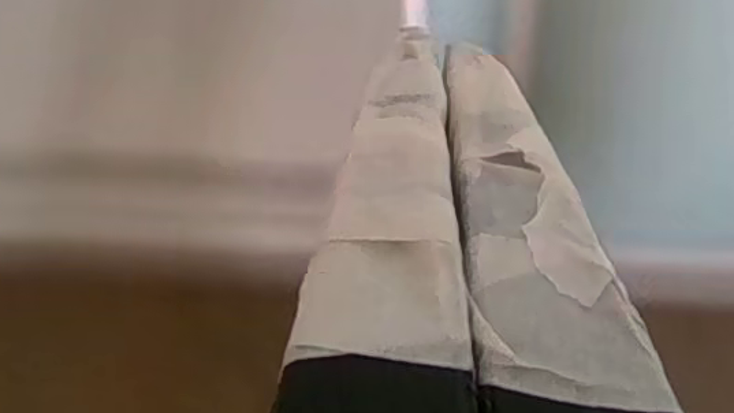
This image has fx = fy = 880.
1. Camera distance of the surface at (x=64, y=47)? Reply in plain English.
Seen from the camera, the surface at (x=64, y=47) lies at a depth of 1.067 m.
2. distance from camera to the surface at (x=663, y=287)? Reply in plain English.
The scene depth at the surface at (x=663, y=287) is 0.927 m.
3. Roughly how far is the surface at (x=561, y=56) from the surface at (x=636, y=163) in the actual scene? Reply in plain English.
The actual distance between the surface at (x=561, y=56) and the surface at (x=636, y=163) is close to 0.156 m.
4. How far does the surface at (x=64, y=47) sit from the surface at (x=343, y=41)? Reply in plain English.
Measured in 3D, the distance from the surface at (x=343, y=41) to the surface at (x=64, y=47) is 0.346 m.
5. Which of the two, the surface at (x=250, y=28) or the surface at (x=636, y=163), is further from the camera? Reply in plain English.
Of the surface at (x=250, y=28) and the surface at (x=636, y=163), the one farther from the camera is the surface at (x=250, y=28).
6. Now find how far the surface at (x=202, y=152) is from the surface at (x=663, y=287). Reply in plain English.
Measured in 3D, the distance from the surface at (x=663, y=287) to the surface at (x=202, y=152) is 0.512 m.
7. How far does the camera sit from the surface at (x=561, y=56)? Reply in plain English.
Seen from the camera, the surface at (x=561, y=56) lies at a depth of 0.641 m.
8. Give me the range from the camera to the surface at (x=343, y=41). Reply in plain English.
The range from the camera to the surface at (x=343, y=41) is 1.046 m.
